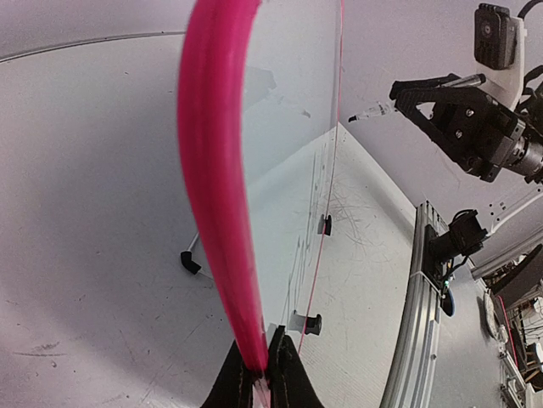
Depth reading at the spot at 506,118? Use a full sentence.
The spot at 506,118 has a depth from the camera of 6.7 inches.
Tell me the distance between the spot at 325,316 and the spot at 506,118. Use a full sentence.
The Euclidean distance from the spot at 325,316 to the spot at 506,118 measures 11.8 inches.
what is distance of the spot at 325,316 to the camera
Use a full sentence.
Seen from the camera, the spot at 325,316 lies at a depth of 13.5 inches.
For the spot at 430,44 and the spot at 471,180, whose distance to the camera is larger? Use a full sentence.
Given the spot at 430,44 and the spot at 471,180, the farther one from the lens is the spot at 471,180.
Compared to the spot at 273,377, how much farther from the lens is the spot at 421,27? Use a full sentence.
Seen from the camera, the spot at 421,27 lies further off than the spot at 273,377 by about 18.8 inches.
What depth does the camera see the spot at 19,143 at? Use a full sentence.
Relative to the camera, the spot at 19,143 sits at a depth of 9.2 inches.
